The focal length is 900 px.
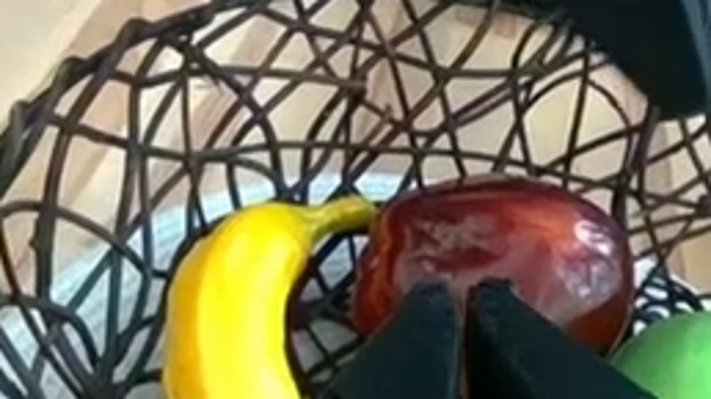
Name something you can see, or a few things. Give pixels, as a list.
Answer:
- red apple [497, 260]

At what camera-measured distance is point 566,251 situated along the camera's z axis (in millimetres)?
259

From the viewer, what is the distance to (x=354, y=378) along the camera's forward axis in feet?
0.261

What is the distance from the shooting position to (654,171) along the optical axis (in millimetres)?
462

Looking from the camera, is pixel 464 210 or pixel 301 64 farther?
pixel 301 64

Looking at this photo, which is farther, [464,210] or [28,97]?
[28,97]

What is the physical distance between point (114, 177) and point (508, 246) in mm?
177

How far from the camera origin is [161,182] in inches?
14.41

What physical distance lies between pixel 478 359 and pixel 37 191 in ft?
0.955

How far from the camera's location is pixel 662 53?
182 millimetres

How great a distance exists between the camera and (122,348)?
11.88 inches

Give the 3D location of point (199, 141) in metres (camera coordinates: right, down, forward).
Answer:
(-0.067, -0.025, 0.392)

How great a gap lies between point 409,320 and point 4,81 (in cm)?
33.9

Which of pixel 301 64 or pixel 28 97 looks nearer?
pixel 28 97

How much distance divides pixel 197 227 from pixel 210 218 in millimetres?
10

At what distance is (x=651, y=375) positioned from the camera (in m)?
0.266

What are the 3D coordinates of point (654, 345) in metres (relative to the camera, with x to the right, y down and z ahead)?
(0.093, 0.045, 0.277)

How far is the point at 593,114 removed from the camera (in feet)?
1.617
